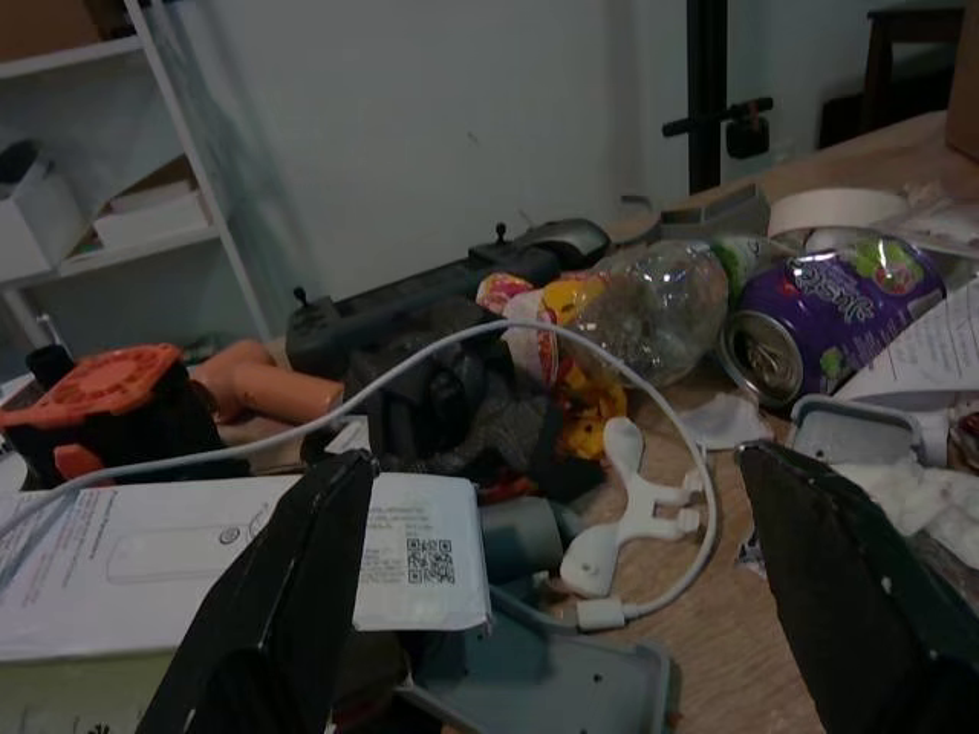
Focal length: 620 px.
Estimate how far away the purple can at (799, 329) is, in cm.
29.9
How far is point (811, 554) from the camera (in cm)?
8.3
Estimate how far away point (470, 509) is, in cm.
20.9
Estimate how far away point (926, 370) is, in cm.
25.8
